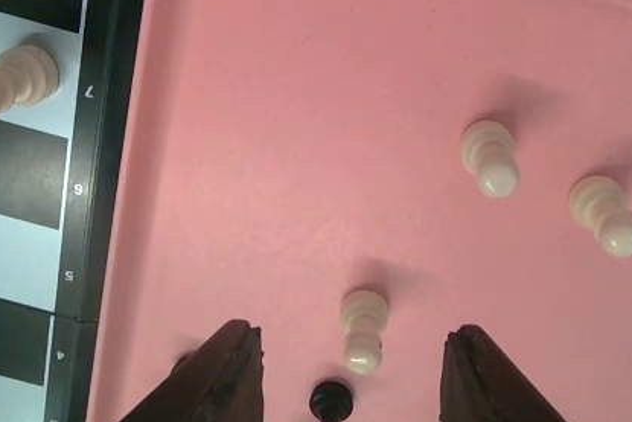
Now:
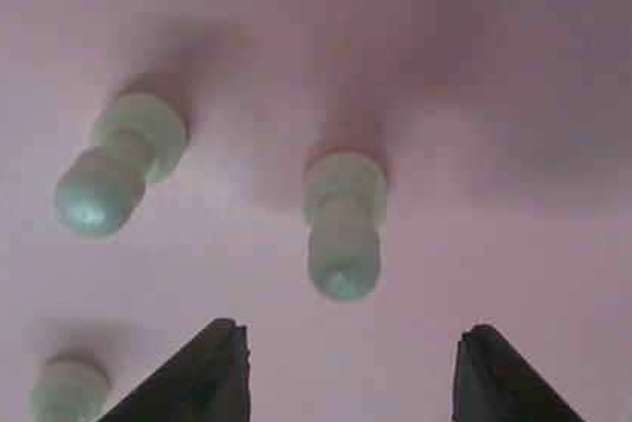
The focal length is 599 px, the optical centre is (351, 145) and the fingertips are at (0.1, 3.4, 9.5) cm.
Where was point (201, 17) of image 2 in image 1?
[544, 84]
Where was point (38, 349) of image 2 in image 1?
[350, 279]
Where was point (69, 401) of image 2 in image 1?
[374, 314]
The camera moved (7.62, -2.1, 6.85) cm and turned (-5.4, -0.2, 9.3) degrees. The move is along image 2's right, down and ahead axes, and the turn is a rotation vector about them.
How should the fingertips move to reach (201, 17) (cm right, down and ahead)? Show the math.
In image 1: (544, 84)
Lens distortion: small
Corrected for the turn = (544, 84) rotated by (5.4, 0.2, -9.3) degrees = (532, -5)
Parallax in x = 532 - 201 = 331 px
Pixels from centre = 532 - 351 = 181 px
Depth = (focal length * move right - pixels from centre * move ahead) / parallax = (599 * 7.62 - 181 * 6.85) / 331 = (4564.38 - 1239.85) / 331 = 3324.53 / 331 = 10.0 cm
Right of the camera = (x - centre x) * depth / focal length = (201 - 351) * 10.0 / 599 = -2.5 cm
Down from the camera = (y - centre y) * depth / focal length = (17 - 145) * 10.0 / 599 = -2.1 cm
Offset = (right, down, depth) - fingertips = (-2.5, -2.1, 10.0) - (0.1, 3.4, 9.5) = (-2.6, -5.5, 0.5) cm
Between the fingers? no
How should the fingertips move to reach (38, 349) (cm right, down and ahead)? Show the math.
In image 1: (350, 279)
Lens distortion: small
Corrected for the turn = (350, 279) rotated by (5.4, 0.2, -9.3) degrees = (369, 219)
Parallax in x = 369 - 38 = 331 px
Pixels from centre = 369 - 351 = 18 px
Depth = (focal length * move right - pixels from centre * move ahead) / parallax = (599 * 7.62 - 18 * 6.85) / 331 = (4564.38 - 123.3) / 331 = 4441.08 / 331 = 13.4 cm
Right of the camera = (x - centre x) * depth / focal length = (38 - 351) * 13.4 / 599 = -7.0 cm
Down from the camera = (y - centre y) * depth / focal length = (349 - 145) * 13.4 / 599 = 4.6 cm
Offset = (right, down, depth) - fingertips = (-7.0, 4.6, 13.4) - (0.1, 3.4, 9.5) = (-7.1, 1.2, 3.9) cm
Between the fingers? no
